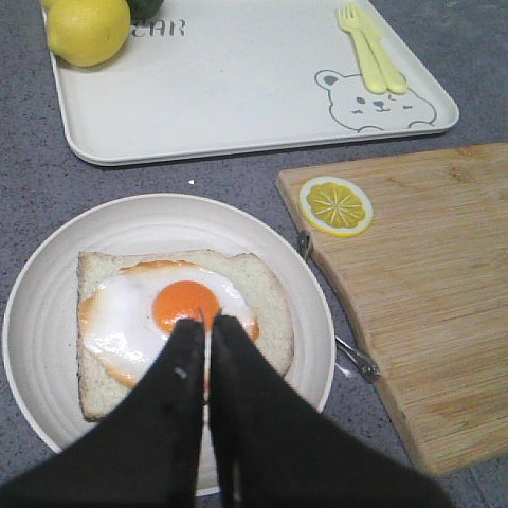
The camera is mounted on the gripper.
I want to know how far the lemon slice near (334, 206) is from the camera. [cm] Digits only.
39.8
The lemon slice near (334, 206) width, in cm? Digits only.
5.9
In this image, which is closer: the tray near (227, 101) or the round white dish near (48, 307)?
round white dish
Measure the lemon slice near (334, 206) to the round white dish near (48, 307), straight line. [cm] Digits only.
22.1
